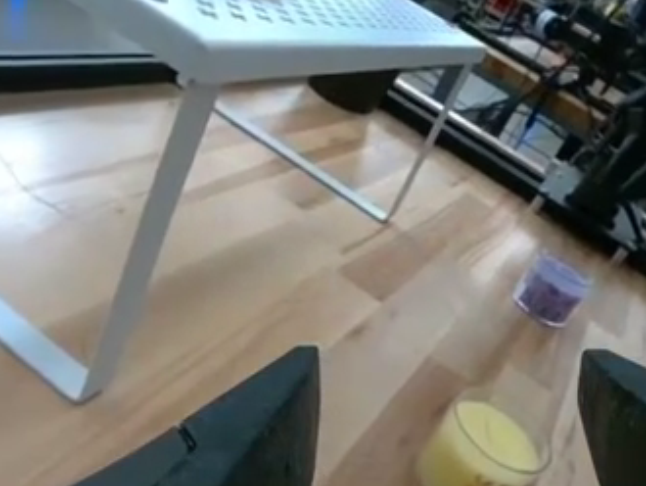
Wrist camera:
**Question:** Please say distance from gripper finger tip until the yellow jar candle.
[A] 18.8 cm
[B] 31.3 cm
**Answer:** [A]

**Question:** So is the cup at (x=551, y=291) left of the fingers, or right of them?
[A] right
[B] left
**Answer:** [A]

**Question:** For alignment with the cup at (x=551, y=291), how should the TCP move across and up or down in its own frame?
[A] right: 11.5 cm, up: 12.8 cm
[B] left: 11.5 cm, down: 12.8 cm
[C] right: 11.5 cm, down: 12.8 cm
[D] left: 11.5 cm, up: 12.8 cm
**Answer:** [C]

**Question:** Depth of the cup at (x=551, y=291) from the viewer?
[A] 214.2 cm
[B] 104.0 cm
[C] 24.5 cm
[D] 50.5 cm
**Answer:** [D]

